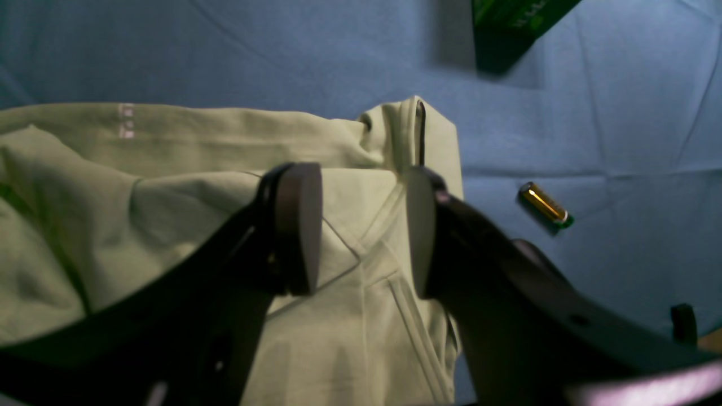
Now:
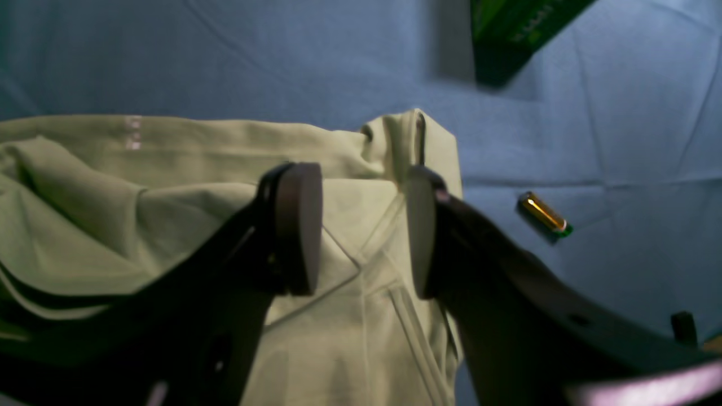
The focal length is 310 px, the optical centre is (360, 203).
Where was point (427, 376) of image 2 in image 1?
[427, 367]
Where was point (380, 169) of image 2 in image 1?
[379, 158]
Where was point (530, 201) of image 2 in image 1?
[531, 191]
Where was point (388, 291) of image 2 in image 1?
[387, 281]
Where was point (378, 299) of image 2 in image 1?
[378, 290]
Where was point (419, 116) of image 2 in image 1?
[419, 104]
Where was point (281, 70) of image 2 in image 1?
[278, 57]
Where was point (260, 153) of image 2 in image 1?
[256, 142]
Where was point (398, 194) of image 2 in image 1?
[397, 184]
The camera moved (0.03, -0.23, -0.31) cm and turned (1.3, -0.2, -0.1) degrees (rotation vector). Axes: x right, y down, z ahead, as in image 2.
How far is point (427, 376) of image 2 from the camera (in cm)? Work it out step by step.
Match in image 1: (427, 367)
Lens distortion: small
Without the rotation = (427, 367) rotated by (-1.3, 0.2, 0.1) degrees = (429, 376)
Parallax in x = 429 − 427 = 2 px, too small to triangulate
Depth by eye ≈ 20.6 cm
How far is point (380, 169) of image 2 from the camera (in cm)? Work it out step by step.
Match in image 1: (379, 158)
Lens distortion: small
Without the rotation = (379, 158) rotated by (-1.3, 0.2, 0.1) degrees = (380, 165)
Parallax in y = 165 − 169 = -4 px, too small to triangulate
Depth by eye ≈ 22.6 cm
